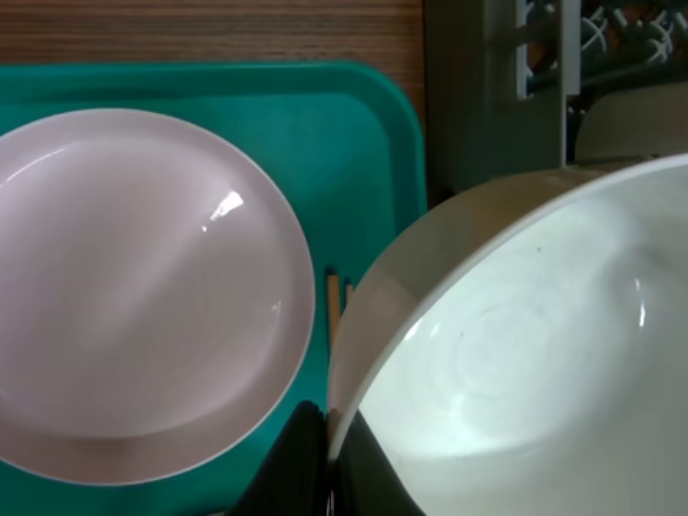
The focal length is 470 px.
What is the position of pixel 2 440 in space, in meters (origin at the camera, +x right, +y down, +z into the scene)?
(-0.162, 0.087, 0.213)

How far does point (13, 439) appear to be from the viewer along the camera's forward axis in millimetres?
217

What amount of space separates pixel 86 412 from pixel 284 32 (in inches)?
8.95

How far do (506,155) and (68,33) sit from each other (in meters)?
0.22

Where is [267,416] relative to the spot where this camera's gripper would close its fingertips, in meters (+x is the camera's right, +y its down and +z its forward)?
(-0.037, 0.051, 0.154)

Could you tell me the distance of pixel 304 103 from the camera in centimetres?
25.7

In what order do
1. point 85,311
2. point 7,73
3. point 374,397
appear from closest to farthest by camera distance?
point 374,397
point 7,73
point 85,311

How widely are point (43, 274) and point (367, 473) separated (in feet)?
0.72

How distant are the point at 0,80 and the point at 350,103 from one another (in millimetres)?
170

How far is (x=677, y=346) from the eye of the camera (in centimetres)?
12.3

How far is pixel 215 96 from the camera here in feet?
0.80

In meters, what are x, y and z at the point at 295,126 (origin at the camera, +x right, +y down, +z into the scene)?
(-0.027, -0.073, 0.258)

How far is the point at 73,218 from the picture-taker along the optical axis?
0.22 m

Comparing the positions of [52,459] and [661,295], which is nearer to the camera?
[661,295]

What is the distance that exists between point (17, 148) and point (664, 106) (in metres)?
0.31

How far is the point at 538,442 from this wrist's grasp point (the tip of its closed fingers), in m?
0.07

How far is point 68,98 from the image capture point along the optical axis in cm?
22.0

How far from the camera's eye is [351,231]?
0.28 m

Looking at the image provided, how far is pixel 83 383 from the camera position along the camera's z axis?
9.21 inches

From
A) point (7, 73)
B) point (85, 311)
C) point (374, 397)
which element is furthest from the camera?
point (85, 311)

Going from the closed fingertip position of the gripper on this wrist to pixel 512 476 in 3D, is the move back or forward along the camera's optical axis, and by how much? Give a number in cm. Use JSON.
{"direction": "forward", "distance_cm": 4.0}

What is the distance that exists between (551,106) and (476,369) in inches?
5.12

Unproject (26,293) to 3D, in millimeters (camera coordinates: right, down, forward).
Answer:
(-155, 17, 221)

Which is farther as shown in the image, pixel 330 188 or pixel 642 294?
pixel 330 188

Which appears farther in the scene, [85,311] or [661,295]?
[85,311]

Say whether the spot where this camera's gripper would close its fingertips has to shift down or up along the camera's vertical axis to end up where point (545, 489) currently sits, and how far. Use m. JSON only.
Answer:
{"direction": "down", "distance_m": 0.033}

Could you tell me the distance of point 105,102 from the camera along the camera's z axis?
0.23 meters
